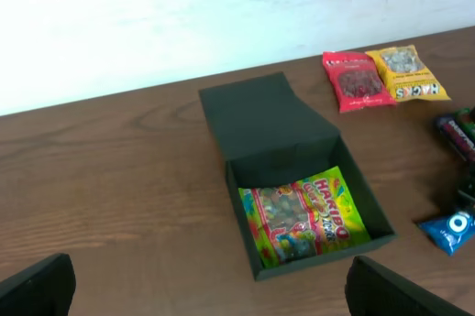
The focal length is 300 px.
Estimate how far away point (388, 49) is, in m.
0.67
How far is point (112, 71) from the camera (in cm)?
66.6
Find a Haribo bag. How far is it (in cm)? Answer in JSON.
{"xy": [361, 92], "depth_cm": 60.2}
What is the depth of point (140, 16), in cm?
58.7
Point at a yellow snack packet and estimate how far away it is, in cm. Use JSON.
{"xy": [410, 81], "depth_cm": 60.9}
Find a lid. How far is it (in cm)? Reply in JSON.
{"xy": [261, 120], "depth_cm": 58.4}
